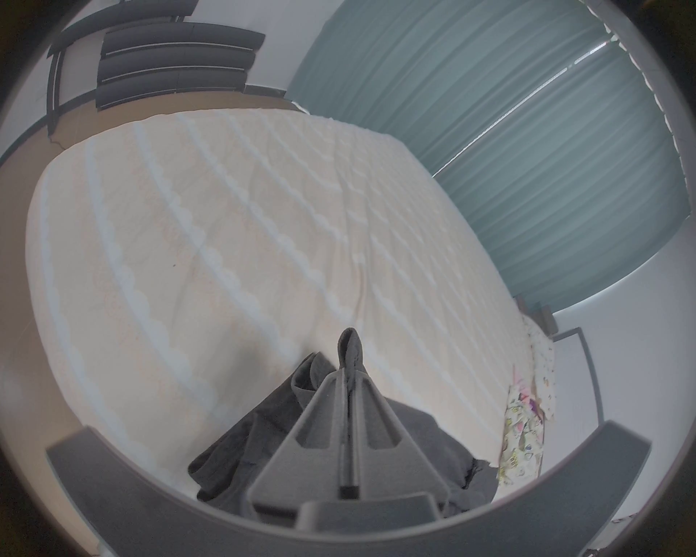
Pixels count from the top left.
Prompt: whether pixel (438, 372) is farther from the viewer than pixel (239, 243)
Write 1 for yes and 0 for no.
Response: 1

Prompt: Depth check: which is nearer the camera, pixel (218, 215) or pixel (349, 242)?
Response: pixel (218, 215)

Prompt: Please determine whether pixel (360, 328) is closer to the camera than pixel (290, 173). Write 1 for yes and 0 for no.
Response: 1

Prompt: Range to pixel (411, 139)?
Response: 119.0 cm

